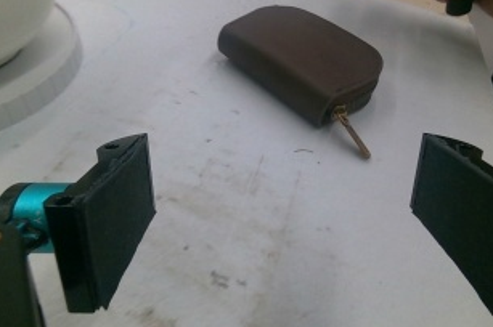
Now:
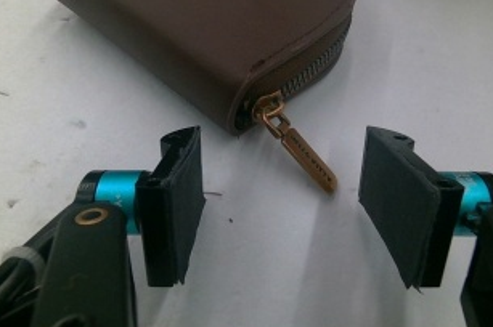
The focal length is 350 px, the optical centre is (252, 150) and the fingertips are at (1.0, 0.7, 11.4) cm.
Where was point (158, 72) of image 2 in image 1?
[279, 92]
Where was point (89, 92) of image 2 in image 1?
[237, 98]
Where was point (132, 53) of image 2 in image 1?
[265, 81]
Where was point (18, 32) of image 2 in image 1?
[194, 65]
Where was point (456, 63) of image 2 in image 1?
[435, 113]
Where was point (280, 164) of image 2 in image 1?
[341, 144]
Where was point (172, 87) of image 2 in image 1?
[286, 100]
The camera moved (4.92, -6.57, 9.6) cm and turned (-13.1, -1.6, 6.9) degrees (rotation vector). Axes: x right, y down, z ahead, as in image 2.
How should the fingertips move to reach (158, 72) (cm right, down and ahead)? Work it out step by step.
Match in image 1: (279, 92)
Lens distortion: small
Without the rotation = (279, 92) rotated by (13.1, 1.6, -6.9) degrees = (278, 1)
Parallax in x = 278 - 158 = 120 px
Pixels from centre = 278 - 252 = 26 px
Depth = (focal length × move right - pixels from centre × move ahead) / parallax = (350 × 4.92 - 26 × 9.6) / 120 = (1722 - 249.6) / 120 = 1472.4 / 120 = 12.3 cm
Right of the camera = (x - centre x) × depth / focal length = (158 - 252) × 12.3 / 350 = -3.3 cm
Down from the camera = (y - centre y) × depth / focal length = (72 - 150) × 12.3 / 350 = -2.7 cm
From the fingertips = (right, down, depth) - fingertips = (-3.3, -2.7, 12.3) - (1.0, 0.7, 11.4) = (-4.3, -3.4, 0.9) cm
If I closed now, would that point be between the fingertips? no
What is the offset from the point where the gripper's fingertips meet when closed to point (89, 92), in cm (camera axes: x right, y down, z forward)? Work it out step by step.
Match in image 1: (237, 98)
Lens distortion: small
Without the rotation = (237, 98) rotated by (13.1, 1.6, -6.9) degrees = (235, 14)
Parallax in x = 235 - 89 = 146 px
Pixels from centre = 235 - 252 = -17 px
Depth = (focal length × move right - pixels from centre × move ahead) / parallax = (350 × 4.92 - (-17) × 9.6) / 146 = (1722 - (-163.2)) / 146 = 1885.2 / 146 = 12.9 cm
Right of the camera = (x - centre x) × depth / focal length = (89 - 252) × 12.9 / 350 = -6.0 cm
Down from the camera = (y - centre y) × depth / focal length = (92 - 150) × 12.9 / 350 = -2.1 cm
From the fingertips = (right, down, depth) - fingertips = (-6.0, -2.1, 12.9) - (1.0, 0.7, 11.4) = (-7.0, -2.8, 1.5) cm
If I closed now, would that point be between the fingertips? no
